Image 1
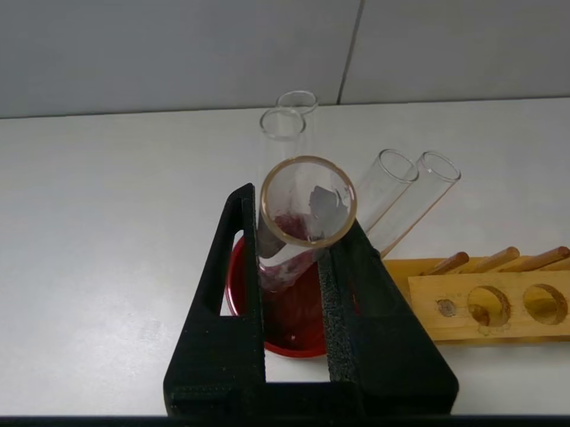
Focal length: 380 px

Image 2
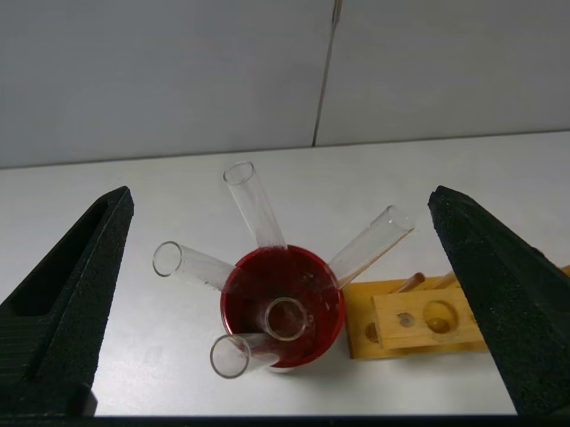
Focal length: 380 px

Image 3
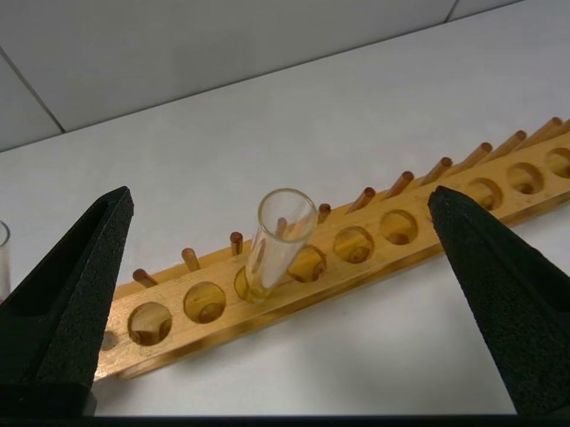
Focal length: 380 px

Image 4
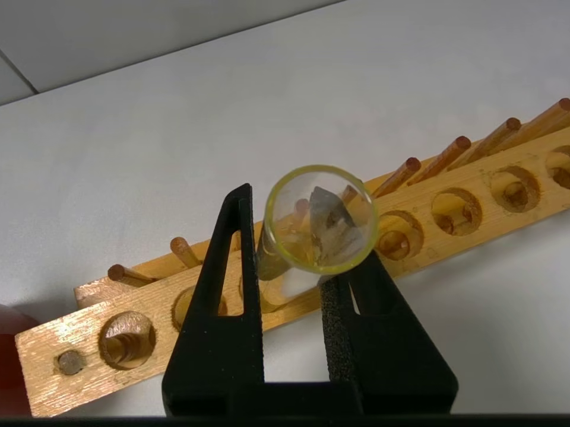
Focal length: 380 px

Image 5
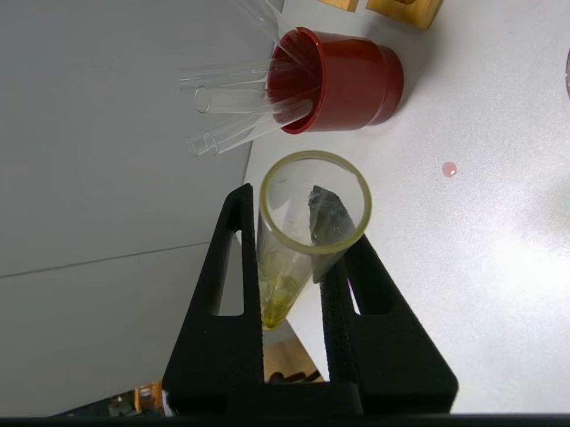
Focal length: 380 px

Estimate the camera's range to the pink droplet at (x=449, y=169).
30.7 centimetres
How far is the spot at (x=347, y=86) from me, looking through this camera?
29.3 centimetres
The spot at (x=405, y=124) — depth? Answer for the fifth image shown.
33.5 centimetres
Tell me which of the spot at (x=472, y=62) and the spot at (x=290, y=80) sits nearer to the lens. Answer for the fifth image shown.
the spot at (x=472, y=62)
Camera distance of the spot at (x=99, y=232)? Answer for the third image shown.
9.2 centimetres
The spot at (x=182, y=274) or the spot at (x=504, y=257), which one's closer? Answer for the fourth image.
the spot at (x=182, y=274)
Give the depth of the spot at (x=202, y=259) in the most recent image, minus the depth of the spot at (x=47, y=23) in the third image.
44.4 centimetres
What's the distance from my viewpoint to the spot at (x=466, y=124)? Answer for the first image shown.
37.0 centimetres
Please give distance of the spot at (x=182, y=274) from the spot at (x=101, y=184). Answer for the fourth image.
14.1 centimetres
